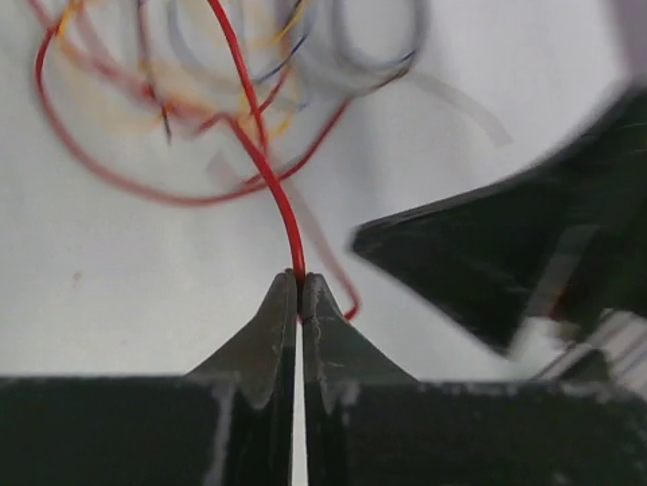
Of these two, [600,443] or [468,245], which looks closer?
[600,443]

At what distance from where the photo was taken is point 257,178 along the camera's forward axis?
0.329 metres

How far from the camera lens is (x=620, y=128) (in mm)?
165

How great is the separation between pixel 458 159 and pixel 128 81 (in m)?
0.253

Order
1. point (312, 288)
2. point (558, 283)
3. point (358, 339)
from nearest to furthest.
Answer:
1. point (358, 339)
2. point (312, 288)
3. point (558, 283)

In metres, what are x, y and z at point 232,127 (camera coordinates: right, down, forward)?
(-0.056, -0.071, 0.318)

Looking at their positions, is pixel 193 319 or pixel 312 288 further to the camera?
pixel 193 319

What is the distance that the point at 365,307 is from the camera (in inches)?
14.92

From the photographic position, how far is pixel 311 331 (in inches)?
3.99

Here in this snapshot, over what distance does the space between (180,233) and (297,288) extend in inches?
7.57

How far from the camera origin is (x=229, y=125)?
317 millimetres

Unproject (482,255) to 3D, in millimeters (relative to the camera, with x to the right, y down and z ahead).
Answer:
(60, 4, 201)

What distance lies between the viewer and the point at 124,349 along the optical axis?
0.966ft

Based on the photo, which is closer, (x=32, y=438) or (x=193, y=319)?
(x=32, y=438)

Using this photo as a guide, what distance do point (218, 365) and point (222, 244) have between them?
24.1 cm

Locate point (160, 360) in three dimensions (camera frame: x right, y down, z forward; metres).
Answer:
(-0.095, 0.068, 0.306)

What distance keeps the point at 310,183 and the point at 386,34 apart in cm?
12.6

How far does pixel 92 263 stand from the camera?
28.2cm

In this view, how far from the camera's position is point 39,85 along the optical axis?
0.262 metres

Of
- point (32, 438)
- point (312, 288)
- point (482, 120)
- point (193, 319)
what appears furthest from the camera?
point (482, 120)

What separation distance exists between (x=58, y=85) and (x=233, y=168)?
0.348 ft

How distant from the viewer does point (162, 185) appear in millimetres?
299

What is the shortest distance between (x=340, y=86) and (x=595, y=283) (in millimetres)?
220
